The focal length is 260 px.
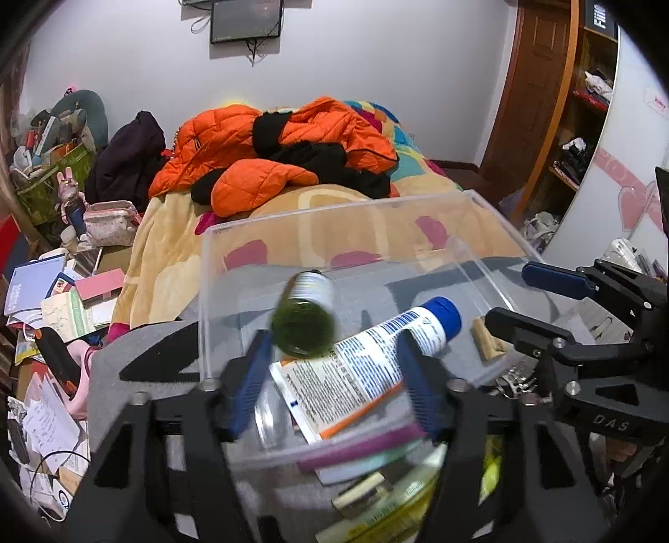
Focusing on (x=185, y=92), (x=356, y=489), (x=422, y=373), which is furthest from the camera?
(x=185, y=92)

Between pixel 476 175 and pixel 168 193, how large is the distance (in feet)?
8.294

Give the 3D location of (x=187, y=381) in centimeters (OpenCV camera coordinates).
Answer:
(-11.3, 8.6, 16.1)

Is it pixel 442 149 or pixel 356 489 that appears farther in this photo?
pixel 442 149

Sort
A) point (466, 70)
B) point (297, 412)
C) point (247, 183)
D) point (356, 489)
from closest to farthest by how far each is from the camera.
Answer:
point (356, 489)
point (297, 412)
point (247, 183)
point (466, 70)

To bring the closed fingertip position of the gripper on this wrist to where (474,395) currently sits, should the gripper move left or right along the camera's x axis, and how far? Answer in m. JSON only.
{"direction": "right", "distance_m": 0.045}

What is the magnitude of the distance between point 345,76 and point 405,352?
1787 millimetres

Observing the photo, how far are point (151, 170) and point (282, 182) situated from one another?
0.606 metres

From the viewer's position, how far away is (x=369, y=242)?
0.233 m

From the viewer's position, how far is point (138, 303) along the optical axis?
38.6cm

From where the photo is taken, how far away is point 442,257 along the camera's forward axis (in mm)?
268

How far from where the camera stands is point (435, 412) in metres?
0.063

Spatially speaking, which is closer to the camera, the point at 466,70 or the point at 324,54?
the point at 324,54

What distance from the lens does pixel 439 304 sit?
17.8 centimetres

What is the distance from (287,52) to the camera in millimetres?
1105

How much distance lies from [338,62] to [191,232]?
1.481m

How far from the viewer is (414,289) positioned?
23.6 cm

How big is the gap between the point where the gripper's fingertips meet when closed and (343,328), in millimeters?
76

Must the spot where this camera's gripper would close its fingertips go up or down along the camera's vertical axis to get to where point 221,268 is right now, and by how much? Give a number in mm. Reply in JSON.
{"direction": "up", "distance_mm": 36}

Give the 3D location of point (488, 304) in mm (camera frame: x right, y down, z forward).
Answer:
(157, 35, 227)

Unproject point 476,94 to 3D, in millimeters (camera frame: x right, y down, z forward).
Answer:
(1227, -1518, 1581)

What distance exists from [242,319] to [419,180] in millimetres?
624

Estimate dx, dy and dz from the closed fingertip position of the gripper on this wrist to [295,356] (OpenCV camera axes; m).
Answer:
(-0.024, 0.019, 0.021)

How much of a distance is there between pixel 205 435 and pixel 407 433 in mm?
122

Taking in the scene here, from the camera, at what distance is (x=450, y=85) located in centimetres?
149.9

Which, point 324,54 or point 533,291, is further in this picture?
point 324,54

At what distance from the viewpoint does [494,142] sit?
5.932 feet
